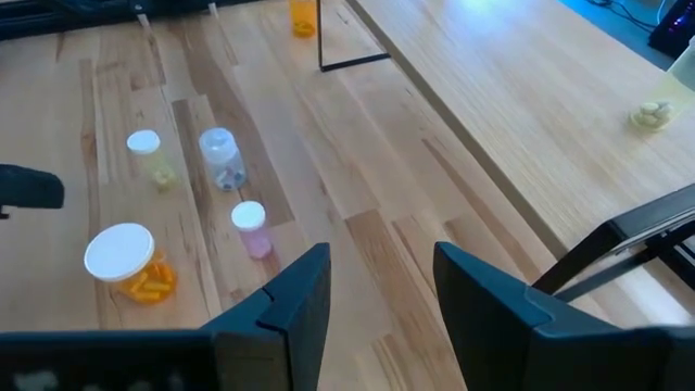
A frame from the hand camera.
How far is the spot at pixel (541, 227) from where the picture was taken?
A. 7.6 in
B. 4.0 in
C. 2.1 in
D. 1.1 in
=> A
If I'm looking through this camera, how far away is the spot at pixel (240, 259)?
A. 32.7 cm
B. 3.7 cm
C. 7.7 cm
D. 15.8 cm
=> A
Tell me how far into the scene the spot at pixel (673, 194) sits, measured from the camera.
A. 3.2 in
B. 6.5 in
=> B
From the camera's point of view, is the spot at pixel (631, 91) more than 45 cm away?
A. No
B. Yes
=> A
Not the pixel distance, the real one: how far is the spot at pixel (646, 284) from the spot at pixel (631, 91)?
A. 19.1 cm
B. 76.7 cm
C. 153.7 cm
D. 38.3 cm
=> A
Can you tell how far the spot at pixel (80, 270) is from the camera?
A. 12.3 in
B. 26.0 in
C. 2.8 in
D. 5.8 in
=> A
